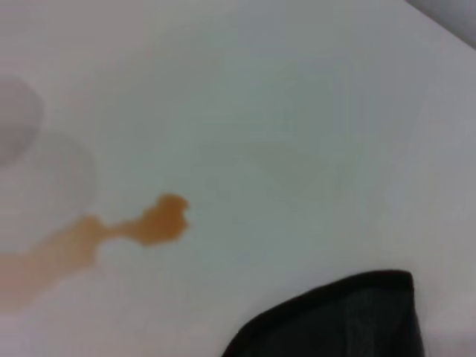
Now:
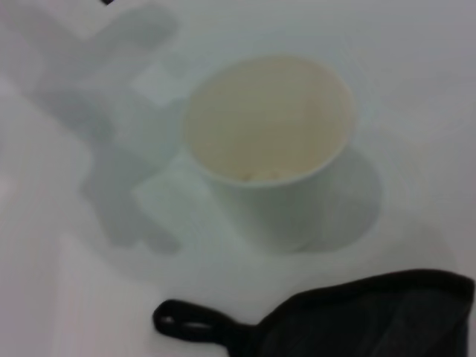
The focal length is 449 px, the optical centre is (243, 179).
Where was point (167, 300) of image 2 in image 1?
out of view
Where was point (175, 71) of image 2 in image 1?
out of view
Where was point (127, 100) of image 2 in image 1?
out of view
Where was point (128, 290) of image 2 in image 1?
out of view
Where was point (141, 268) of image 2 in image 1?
out of view
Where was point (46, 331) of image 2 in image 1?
out of view
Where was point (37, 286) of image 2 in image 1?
out of view
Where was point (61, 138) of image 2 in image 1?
out of view
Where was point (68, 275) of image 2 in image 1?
out of view
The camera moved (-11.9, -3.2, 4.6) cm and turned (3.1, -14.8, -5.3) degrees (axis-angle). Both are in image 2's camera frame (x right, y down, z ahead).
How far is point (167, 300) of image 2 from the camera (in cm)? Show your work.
Match in image 1: out of view, so can't triangulate
Depth by eye: about 24.4 cm
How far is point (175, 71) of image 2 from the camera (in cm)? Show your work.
Match in image 1: out of view, so can't triangulate
Depth by eye: about 34.0 cm
